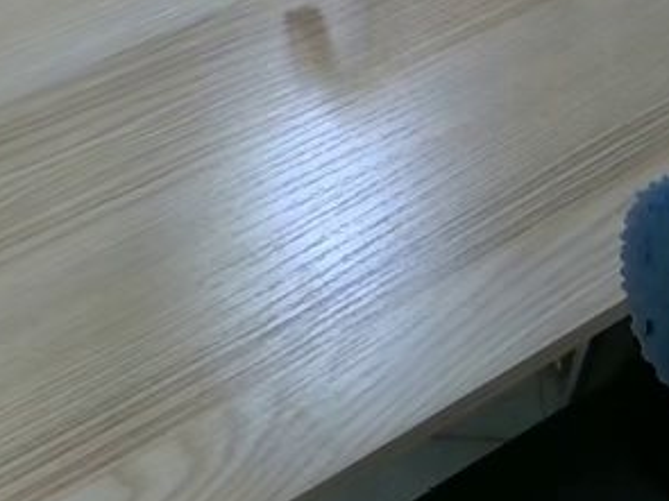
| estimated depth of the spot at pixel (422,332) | 297 mm |
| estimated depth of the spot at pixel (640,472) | 523 mm |
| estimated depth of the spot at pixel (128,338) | 293 mm |
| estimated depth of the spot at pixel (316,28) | 378 mm |
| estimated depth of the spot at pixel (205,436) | 275 mm |
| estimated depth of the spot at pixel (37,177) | 331 mm |
